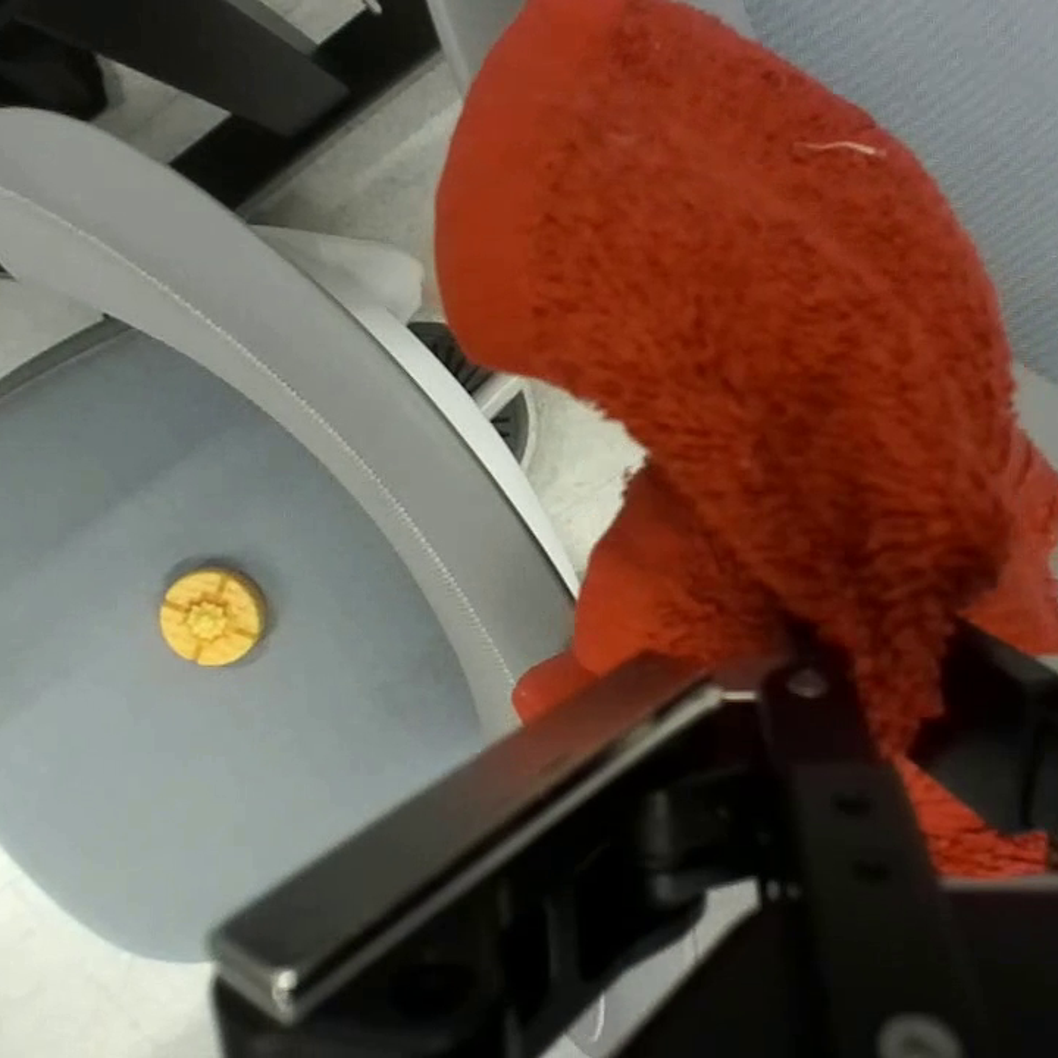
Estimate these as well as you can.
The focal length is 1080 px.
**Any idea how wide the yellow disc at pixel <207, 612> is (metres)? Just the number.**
0.073

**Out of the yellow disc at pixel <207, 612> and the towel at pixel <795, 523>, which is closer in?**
towel

